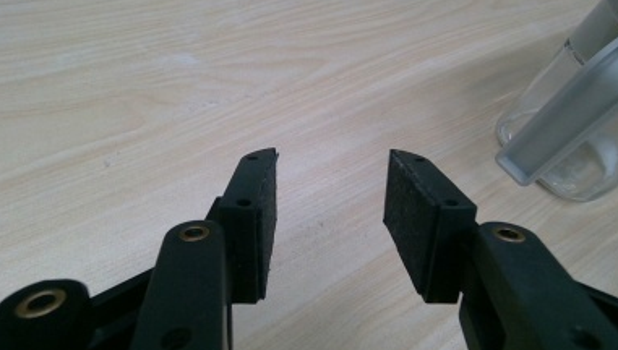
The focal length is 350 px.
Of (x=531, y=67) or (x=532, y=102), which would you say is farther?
(x=531, y=67)

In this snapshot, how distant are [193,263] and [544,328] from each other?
5.8cm

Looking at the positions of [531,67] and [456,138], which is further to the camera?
[531,67]

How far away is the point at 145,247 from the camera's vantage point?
6.02 inches

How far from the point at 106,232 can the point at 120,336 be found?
0.109 m

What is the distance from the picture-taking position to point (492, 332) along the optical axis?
68mm

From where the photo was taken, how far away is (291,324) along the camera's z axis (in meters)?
0.143

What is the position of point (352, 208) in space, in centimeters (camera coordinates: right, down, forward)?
(2.2, 1.7, 18.1)

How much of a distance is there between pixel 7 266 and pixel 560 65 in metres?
0.269

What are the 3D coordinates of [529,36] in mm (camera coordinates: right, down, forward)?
(197, -124, 313)

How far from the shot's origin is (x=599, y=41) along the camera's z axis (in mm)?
156

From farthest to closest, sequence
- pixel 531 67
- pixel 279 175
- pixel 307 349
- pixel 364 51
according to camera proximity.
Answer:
pixel 531 67
pixel 364 51
pixel 279 175
pixel 307 349

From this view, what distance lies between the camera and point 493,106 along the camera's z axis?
0.247 m

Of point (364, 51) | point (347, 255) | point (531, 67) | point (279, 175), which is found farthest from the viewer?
point (531, 67)

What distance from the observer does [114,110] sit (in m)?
0.193

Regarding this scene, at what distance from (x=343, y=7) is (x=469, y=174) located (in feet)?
0.571

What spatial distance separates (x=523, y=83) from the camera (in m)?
0.270

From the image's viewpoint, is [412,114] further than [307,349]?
Yes

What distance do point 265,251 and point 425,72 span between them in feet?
0.714

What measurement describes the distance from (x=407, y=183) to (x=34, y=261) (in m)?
0.150

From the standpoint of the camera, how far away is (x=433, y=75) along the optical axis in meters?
0.257

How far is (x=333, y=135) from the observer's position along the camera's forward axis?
0.680ft

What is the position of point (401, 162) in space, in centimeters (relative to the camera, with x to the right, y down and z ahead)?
(2.7, -0.4, 10.3)
